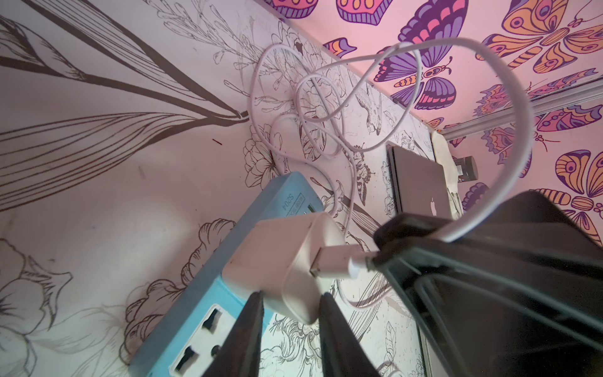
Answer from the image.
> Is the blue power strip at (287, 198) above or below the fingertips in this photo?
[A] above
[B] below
[A]
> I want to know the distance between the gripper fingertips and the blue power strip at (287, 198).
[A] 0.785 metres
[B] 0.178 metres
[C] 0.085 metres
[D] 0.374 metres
[C]
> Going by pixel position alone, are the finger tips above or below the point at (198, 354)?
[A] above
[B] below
[A]
